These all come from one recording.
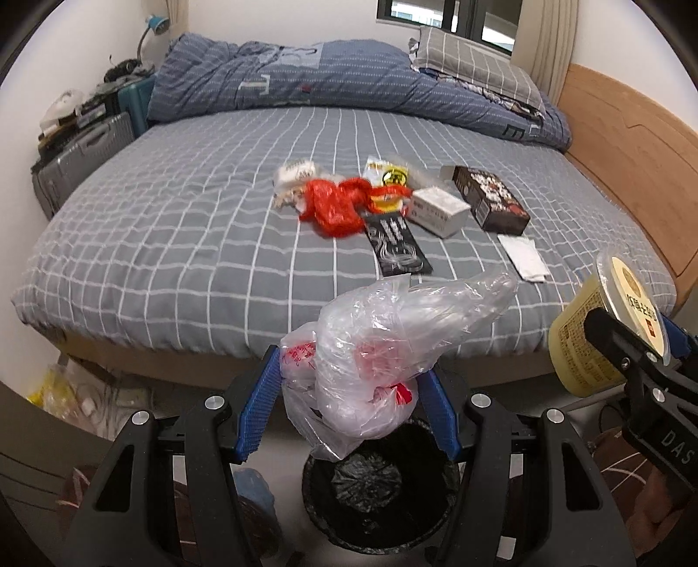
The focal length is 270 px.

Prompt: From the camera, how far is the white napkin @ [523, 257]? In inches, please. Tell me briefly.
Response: Looks like 13.7 inches.

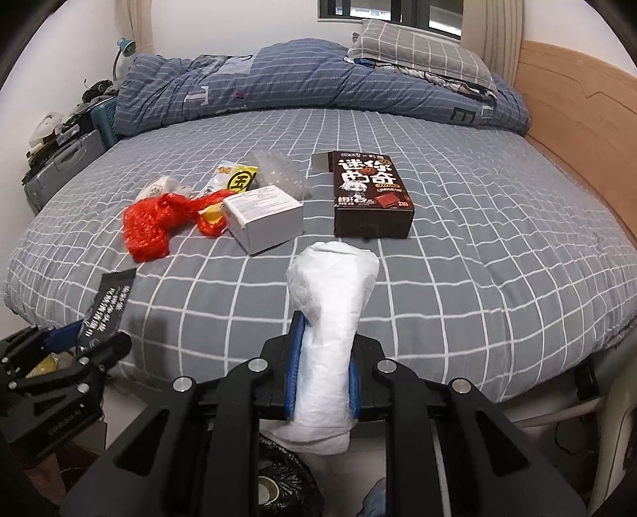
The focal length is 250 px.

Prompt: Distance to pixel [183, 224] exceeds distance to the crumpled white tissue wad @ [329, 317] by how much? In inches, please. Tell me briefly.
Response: Approximately 8.4 inches.

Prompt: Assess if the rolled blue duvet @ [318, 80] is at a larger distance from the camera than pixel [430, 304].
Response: yes

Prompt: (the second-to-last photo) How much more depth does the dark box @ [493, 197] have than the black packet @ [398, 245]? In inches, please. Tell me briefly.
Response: About 2.1 inches further away.

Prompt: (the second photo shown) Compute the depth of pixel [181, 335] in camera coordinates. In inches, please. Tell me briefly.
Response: 7.5 inches from the camera.

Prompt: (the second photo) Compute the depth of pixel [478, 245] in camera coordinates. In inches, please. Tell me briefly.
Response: Close to 11.3 inches.

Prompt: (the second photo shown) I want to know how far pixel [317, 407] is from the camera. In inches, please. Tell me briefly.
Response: Somewhere near 2.8 inches.

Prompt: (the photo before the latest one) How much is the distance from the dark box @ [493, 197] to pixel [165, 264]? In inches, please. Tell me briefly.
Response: 19.9 inches or so.

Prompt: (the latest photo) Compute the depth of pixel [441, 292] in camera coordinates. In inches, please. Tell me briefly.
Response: 8.8 inches.

